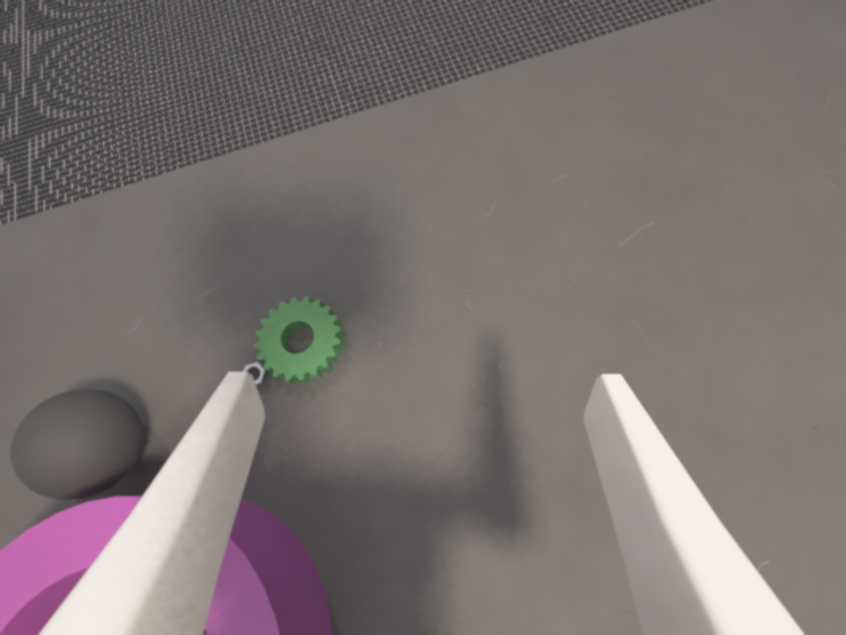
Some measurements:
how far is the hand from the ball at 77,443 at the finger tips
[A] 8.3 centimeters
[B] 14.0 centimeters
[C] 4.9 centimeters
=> [B] 14.0 centimeters
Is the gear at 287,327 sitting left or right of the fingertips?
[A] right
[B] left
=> [B] left
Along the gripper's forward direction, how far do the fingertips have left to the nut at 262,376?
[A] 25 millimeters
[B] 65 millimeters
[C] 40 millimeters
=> [B] 65 millimeters
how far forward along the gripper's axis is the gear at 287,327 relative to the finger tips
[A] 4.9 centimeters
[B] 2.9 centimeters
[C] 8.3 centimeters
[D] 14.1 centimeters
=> [C] 8.3 centimeters
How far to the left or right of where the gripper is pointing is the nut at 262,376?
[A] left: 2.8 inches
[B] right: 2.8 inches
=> [A] left: 2.8 inches
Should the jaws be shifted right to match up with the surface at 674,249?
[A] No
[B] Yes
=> [B] Yes
